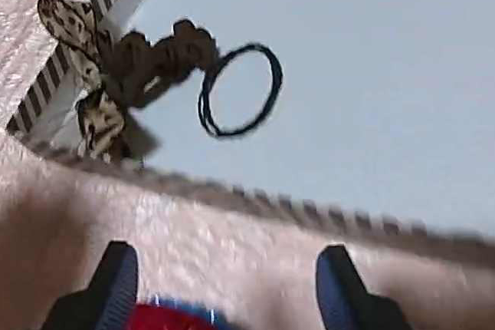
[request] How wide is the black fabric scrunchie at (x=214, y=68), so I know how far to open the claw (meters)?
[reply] Approx. 0.052 m.
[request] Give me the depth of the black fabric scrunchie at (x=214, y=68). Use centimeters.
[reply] Approx. 28.1 cm.
